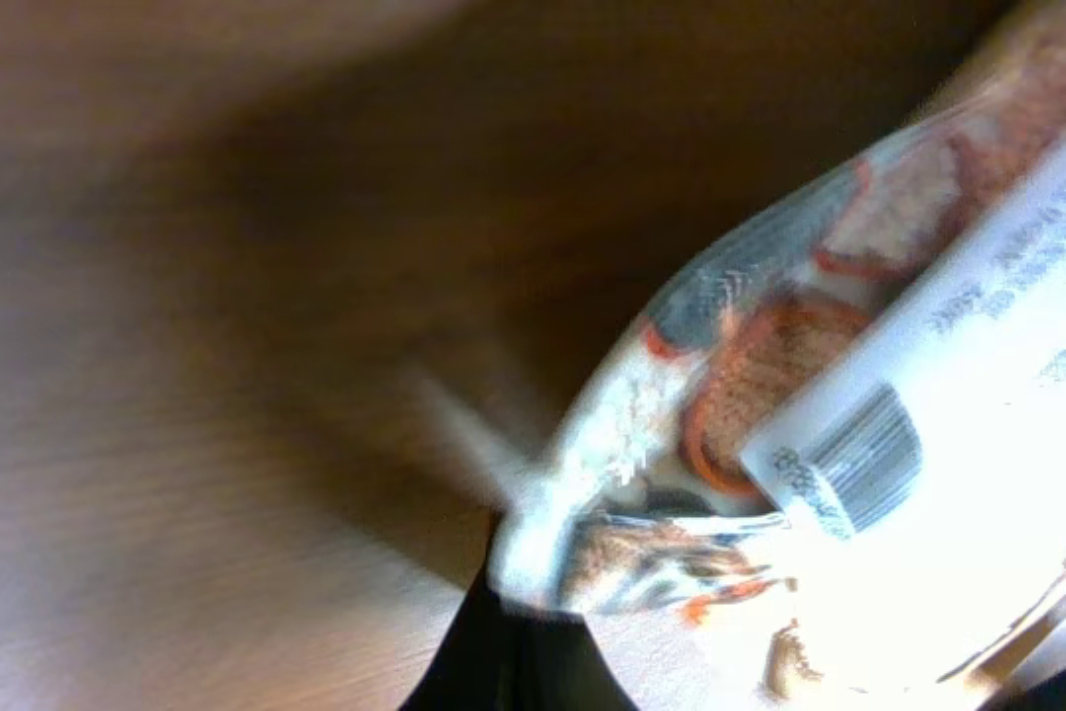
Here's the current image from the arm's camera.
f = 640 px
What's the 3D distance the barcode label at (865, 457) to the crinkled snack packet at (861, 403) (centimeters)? 0.6 cm
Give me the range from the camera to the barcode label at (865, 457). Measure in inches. 2.8 in
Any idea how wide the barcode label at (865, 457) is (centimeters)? 1.1 cm
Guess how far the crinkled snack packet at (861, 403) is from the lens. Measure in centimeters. 7.0 cm
